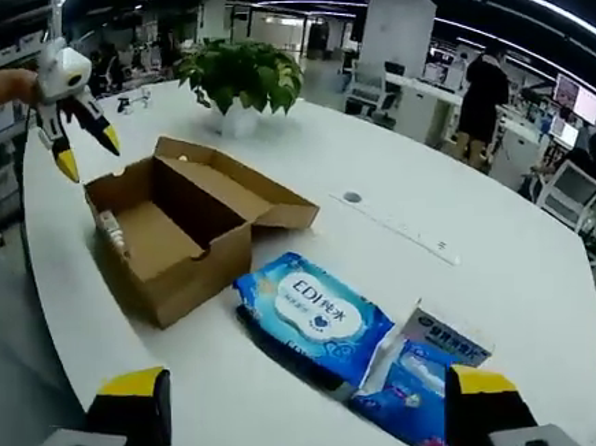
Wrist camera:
Question: Work out how far the surface at [396, 441] is from the surface at [337, 360].
[a] 1 centimeter [b] 5 centimeters [c] 12 centimeters [d] 2 centimeters
Answer: c

Question: Work out how much farther the surface at [404, 70] lies from the camera than the surface at [429, 86] does.
[a] 156 centimeters [b] 304 centimeters
Answer: a

Question: Are the camera and the surface at [396, 441] less than 50 centimeters apart?
[a] No [b] Yes
Answer: b

Question: In this photo, does the surface at [337, 360] lie less than 39 centimeters from the point the shot was taken from?
[a] Yes [b] No
Answer: a

Question: Estimate the distance between the camera and the surface at [406, 32].
[a] 732 centimeters [b] 434 centimeters
Answer: b

